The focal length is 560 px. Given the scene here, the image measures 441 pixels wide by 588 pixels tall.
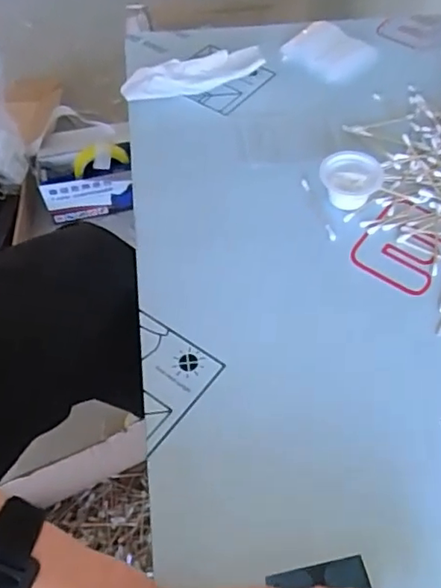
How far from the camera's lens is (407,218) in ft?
1.568

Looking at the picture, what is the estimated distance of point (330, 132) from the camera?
0.538m

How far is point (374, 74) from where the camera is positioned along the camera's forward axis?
0.586m

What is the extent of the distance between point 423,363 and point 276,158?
0.240 m

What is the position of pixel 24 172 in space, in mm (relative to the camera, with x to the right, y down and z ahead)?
(-348, -219, 1052)

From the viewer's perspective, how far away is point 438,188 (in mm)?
491

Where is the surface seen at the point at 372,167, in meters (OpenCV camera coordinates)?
(0.133, -0.110, 0.480)

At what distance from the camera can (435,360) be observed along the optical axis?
0.402m

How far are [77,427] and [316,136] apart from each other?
17.64 inches

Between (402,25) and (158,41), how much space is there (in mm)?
287

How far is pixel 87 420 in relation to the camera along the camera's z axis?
27.83 inches

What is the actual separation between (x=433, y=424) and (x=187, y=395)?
17.3 centimetres

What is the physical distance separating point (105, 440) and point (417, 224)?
0.466m

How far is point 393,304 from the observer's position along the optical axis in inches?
17.06

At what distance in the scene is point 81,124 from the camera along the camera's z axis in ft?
3.856

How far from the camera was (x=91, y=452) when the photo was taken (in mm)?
721

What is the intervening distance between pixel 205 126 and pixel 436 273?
27.7 cm

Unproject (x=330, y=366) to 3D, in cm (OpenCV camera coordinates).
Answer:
(8.4, 5.4, 41.9)
